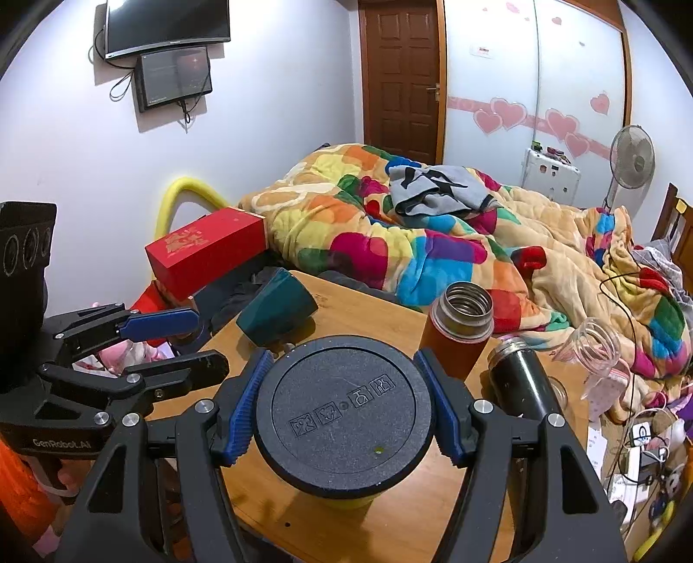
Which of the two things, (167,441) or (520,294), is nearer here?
(167,441)

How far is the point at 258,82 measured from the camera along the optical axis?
129.4cm

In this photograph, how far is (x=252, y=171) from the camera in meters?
1.57

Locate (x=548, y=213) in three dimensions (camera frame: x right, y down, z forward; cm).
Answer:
(78.1, -27.5, 75.1)

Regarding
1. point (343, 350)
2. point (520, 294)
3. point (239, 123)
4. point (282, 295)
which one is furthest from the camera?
point (239, 123)

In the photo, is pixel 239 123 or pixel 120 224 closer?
pixel 120 224

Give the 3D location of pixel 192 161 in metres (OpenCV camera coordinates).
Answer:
(-0.783, -0.668, 1.154)

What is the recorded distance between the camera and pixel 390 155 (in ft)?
3.43

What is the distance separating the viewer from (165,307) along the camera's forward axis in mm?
565

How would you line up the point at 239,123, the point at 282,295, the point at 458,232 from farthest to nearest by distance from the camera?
the point at 239,123 > the point at 458,232 > the point at 282,295

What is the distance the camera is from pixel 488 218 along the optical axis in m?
0.67

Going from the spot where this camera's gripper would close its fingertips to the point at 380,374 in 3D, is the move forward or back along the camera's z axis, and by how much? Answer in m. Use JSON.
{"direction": "back", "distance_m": 0.035}

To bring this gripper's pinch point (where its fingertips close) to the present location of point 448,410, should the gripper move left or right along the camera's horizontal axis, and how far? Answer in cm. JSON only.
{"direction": "right", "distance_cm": 3.5}

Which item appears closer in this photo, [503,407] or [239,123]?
[503,407]

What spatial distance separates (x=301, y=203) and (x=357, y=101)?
2472 mm

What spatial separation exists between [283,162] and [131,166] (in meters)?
1.16

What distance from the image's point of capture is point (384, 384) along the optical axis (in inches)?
3.59

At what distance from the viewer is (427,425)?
0.08 meters

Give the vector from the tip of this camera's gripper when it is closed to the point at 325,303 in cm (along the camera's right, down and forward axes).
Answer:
(-2.4, -1.2, 26.9)

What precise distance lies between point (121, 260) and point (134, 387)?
4.284ft

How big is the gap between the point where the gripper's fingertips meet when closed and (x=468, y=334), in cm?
12.2

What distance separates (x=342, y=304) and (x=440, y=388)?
0.31 m

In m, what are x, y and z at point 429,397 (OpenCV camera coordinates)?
(0.032, 0.039, 0.086)

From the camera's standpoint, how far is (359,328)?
35.8 cm

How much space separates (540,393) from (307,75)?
235.6 cm

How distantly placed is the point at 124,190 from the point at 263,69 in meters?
1.18

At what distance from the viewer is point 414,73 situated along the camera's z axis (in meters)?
1.93
